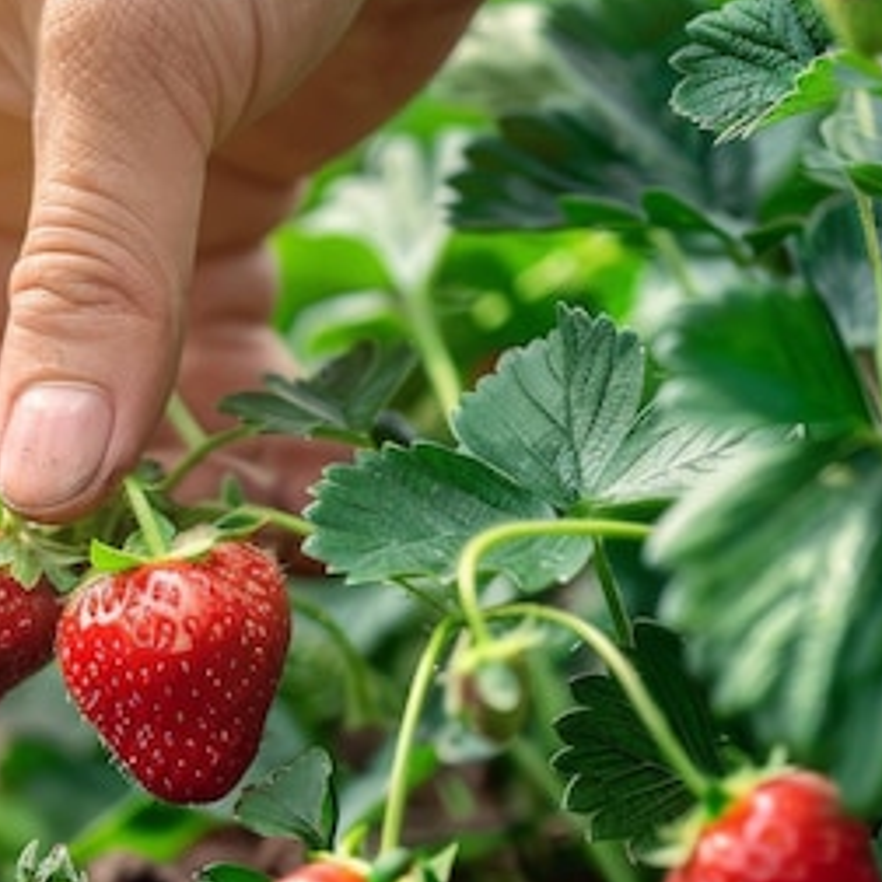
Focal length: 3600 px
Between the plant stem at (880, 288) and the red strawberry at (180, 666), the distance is 113 mm.
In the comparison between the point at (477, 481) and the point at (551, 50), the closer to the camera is the point at (477, 481).
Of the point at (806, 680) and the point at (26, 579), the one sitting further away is the point at (26, 579).
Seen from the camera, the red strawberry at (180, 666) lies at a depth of 520 mm.
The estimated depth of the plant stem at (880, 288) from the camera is 489 mm.
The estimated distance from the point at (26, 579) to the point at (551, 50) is 163 mm.
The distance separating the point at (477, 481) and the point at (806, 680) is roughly 85 mm.
